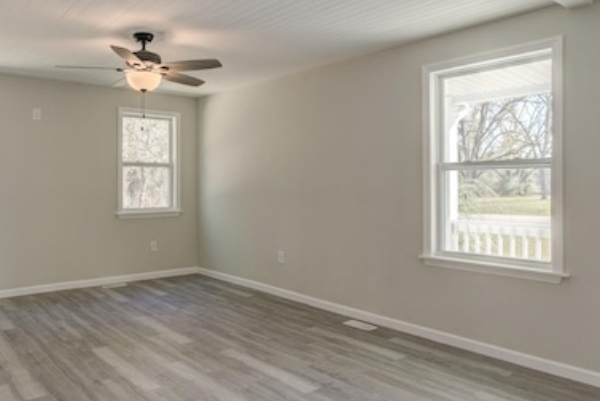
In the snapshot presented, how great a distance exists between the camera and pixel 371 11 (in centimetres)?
345

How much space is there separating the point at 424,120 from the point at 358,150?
27.7 inches

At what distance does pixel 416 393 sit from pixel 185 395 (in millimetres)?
1383

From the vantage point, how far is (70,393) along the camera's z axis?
274 cm

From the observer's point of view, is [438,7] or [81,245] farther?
[81,245]

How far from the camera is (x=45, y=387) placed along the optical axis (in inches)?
111

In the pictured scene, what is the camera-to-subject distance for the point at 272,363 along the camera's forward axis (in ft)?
11.1

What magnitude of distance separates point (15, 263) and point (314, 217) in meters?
3.31

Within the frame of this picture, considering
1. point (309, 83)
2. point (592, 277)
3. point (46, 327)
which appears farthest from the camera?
point (309, 83)

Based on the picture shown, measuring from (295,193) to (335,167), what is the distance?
0.63 metres

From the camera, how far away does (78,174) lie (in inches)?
213

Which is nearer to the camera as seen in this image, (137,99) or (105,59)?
(105,59)

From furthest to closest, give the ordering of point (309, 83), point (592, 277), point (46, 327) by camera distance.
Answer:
point (309, 83), point (46, 327), point (592, 277)

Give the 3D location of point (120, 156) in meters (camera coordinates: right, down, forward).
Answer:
(-2.25, -0.54, 5.76)

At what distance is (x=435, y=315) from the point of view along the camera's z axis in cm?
403

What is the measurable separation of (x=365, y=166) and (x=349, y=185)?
25 centimetres

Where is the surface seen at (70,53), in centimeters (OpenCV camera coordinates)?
(-210, -134, 418)

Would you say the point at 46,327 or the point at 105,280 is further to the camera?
the point at 105,280

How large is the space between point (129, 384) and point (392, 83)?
3.16 metres

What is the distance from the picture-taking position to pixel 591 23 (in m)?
3.25

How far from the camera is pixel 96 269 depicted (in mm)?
5615

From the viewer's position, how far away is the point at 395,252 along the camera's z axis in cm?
429

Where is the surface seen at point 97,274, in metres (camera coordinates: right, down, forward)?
(-2.48, 0.91, 5.63)
